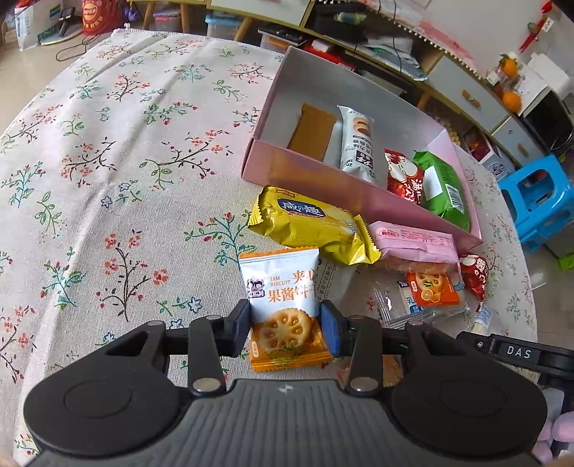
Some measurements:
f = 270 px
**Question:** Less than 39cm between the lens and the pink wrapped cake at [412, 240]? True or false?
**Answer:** True.

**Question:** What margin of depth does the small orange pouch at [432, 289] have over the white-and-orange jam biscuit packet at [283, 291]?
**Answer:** 6.1cm.

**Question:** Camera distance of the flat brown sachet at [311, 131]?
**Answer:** 24.0cm.

